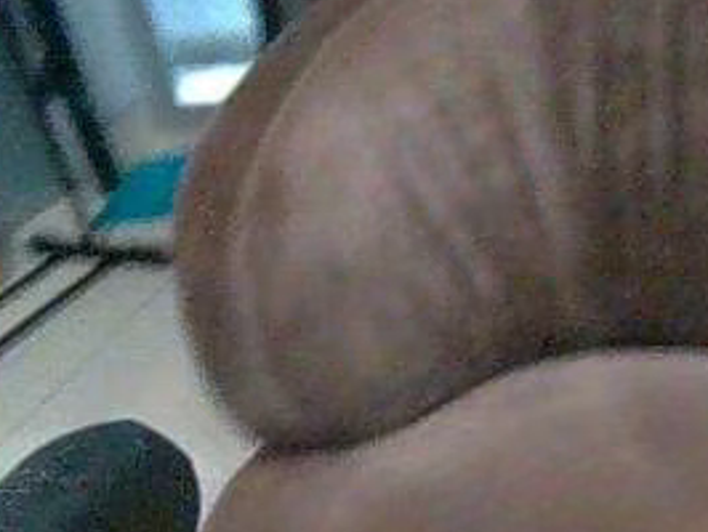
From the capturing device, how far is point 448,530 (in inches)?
28.23

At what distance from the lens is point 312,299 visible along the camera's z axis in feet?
2.67

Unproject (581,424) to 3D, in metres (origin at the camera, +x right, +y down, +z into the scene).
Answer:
(0.172, 0.118, 0.797)

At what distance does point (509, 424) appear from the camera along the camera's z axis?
823mm

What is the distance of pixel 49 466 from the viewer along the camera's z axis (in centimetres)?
9.2

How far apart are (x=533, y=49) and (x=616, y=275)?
187 mm

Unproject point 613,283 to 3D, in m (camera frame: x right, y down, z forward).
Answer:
(0.211, 0.014, 0.868)

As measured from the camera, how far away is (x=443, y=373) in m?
0.88

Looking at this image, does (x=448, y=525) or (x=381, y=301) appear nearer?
(x=448, y=525)

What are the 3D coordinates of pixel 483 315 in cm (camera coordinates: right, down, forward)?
(10.6, 4.0, 87.7)

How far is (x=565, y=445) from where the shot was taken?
2.543 feet

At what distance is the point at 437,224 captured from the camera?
2.783 feet

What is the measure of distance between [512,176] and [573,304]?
119mm

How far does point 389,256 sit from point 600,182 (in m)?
0.17

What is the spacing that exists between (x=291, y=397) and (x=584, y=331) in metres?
0.25

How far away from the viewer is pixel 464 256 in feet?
2.82

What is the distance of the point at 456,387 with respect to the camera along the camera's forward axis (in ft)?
2.91

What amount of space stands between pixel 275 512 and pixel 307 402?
0.09 meters

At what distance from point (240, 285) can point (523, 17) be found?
298 millimetres
